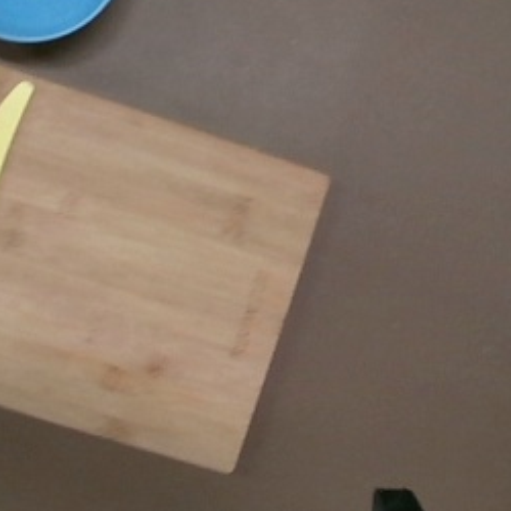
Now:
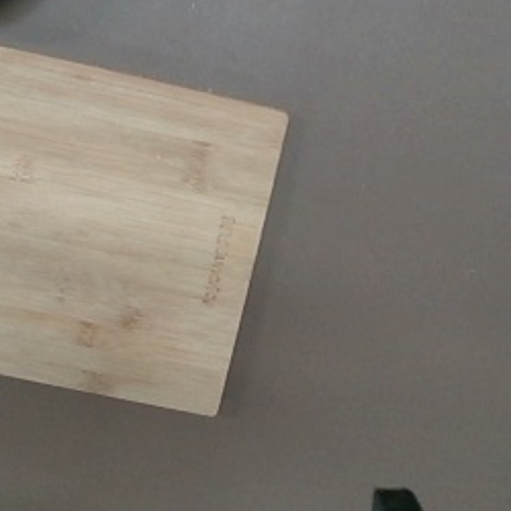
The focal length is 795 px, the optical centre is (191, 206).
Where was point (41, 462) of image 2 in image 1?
[48, 510]
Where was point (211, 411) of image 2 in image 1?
[227, 468]
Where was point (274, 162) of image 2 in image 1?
[313, 222]
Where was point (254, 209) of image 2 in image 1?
[289, 266]
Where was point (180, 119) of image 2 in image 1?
[227, 172]
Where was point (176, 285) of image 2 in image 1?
[206, 335]
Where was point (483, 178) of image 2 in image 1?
[507, 258]
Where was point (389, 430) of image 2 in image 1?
hidden
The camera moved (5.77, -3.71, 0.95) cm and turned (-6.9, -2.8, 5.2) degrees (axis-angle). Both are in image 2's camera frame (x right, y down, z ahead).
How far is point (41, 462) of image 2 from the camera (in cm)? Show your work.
Same point in image 1: (48, 510)
Lens distortion: small
With the camera's turn undone = (48, 510) rotated by (6.9, 2.8, -5.2) degrees = (115, 412)
Parallax in x = 115 - 41 = 74 px
Pixels from centre = 115 - 191 = -76 px
Depth = (focal length * move right - pixels from centre * move ahead) / parallax = (795 * 5.77 - (-76) * 0.95) / 74 = (4587.15 - (-72.2)) / 74 = 4659.35 / 74 = 63.0 cm
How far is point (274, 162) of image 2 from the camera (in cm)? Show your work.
Same point in image 1: (313, 222)
Lens distortion: small
With the camera's turn undone = (313, 222) rotated by (6.9, 2.8, -5.2) degrees = (350, 113)
Parallax in x = 350 - 274 = 76 px
Pixels from centre = 350 - 191 = 159 px
Depth = (focal length * move right - pixels from centre * move ahead) / parallax = (795 * 5.77 - 159 * 0.95) / 76 = (4587.15 - 151.05) / 76 = 4436.1 / 76 = 58.4 cm
